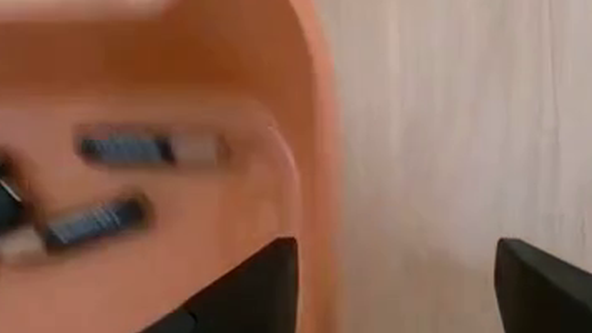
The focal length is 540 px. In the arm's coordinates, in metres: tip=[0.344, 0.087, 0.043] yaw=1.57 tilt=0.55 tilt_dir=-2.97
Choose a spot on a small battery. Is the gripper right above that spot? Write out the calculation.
Small battery: at (98, 223)
Going straight down, the gripper lands at: (406, 259)
Offset right in the image: about -0.084 m
Offset up in the image: about 0.008 m
Image right, in the arm's axes = (cos(yaw), sin(yaw)) = (cos(1.57), sin(1.57)) = (0.001, 1.000)
Image up, in the arm's axes = (-sin(yaw), cos(yaw)) = (-1.000, 0.001)
Move = offset right * image right + offset up * image up = -0.084 * (0.001, 1.000) + 0.008 * (-1.000, 0.001) = (-0.008, -0.084) m
Target = tip + move = (0.344, 0.087) + (-0.008, -0.084) = (0.336, 0.003) m
Distance to move = sqrt((-0.008)^2 + (-0.084)^2) = 0.084 m
Lined up (within 0.02 m)? 0.084 >= 0.02, so no
